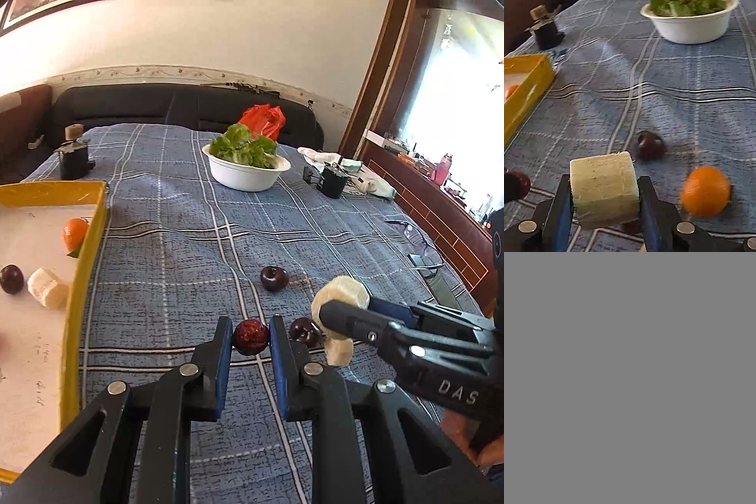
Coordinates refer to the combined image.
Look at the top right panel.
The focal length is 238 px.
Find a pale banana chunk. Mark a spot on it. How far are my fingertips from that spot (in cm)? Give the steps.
Where the fingertips would meet: pixel (605, 186), depth ~ 12.9 cm
Pale banana chunk: pixel (604, 191), depth ~ 10.4 cm
Ahead = object depth - fingertip depth = 10.4 - 12.9 = -2.5 cm
Right of the fingertips ~ -0.1 cm
Down from the fingertips ~ -0.5 cm
Distance = sqrt(ahead**2 + right**2 + down**2) = sqrt((-2.5)**2 + (-0.1)**2 + (-0.5)**2) = 2.6 cm
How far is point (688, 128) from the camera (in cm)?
21.5
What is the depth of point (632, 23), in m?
0.449
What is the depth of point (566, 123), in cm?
28.4
